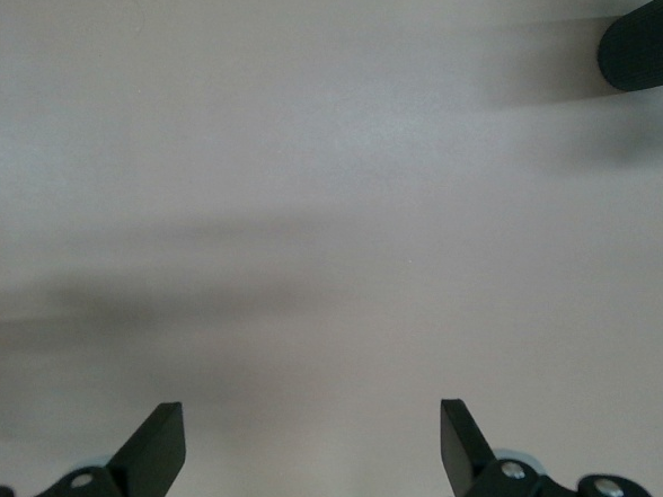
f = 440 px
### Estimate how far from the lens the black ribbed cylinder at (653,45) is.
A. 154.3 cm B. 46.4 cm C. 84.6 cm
B

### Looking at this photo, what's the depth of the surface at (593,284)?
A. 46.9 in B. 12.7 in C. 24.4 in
C

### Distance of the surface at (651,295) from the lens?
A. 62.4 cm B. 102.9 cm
A

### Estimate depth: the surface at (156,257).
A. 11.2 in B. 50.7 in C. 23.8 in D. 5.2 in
C

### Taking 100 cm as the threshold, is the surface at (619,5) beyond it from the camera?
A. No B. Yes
A

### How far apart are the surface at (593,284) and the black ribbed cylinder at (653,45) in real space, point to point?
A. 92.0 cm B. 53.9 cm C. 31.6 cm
C

